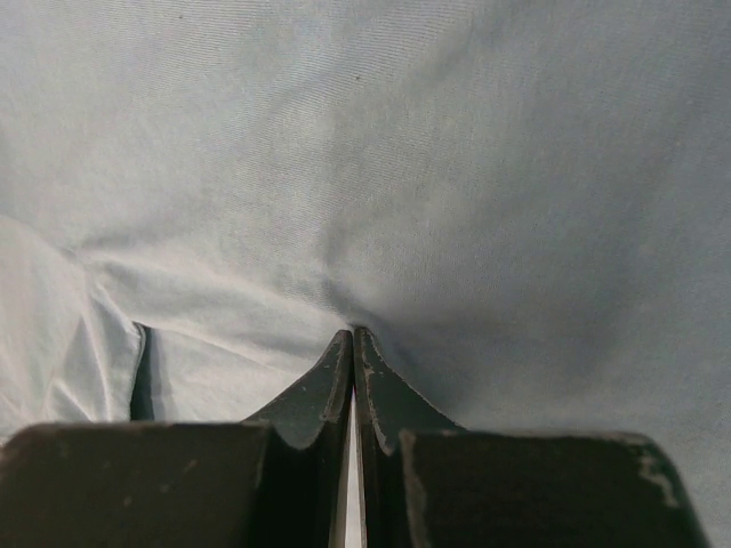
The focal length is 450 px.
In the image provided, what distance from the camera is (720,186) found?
0.083 meters

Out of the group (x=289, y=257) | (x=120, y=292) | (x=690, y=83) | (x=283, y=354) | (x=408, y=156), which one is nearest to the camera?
(x=690, y=83)

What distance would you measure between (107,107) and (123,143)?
1.4cm

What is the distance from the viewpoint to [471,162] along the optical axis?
0.347 feet

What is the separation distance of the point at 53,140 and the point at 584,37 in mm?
215

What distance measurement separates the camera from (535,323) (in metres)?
0.111

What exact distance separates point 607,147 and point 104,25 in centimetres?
16.9

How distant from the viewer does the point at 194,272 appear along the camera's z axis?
17.4 centimetres

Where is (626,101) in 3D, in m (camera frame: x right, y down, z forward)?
(0.051, -0.034, 0.086)

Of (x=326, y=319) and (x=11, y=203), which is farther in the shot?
(x=11, y=203)

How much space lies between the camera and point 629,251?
0.311ft

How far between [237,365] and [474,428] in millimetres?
102

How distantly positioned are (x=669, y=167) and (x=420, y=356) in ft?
0.255

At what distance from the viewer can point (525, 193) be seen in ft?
0.334

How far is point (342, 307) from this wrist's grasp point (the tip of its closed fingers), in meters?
0.013

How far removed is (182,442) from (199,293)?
0.155m

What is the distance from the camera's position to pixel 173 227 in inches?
6.82

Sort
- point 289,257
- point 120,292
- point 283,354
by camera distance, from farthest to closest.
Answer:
point 120,292 > point 283,354 > point 289,257

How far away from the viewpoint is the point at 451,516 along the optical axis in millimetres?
30

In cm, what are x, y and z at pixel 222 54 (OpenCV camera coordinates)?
(-4.3, -6.7, 13.4)

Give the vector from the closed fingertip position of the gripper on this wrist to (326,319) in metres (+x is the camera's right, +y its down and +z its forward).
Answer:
(-0.009, -0.007, -0.001)

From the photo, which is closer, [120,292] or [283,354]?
[283,354]

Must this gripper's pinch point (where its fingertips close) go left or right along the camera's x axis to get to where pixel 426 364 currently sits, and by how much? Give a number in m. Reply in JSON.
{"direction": "right", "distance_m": 0.022}

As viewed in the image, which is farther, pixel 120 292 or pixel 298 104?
pixel 120 292

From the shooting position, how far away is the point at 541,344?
0.112 metres

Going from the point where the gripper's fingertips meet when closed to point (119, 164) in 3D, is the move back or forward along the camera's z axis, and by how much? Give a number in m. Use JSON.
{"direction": "forward", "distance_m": 0.031}

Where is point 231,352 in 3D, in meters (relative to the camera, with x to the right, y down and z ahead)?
(-0.056, 0.031, 0.185)
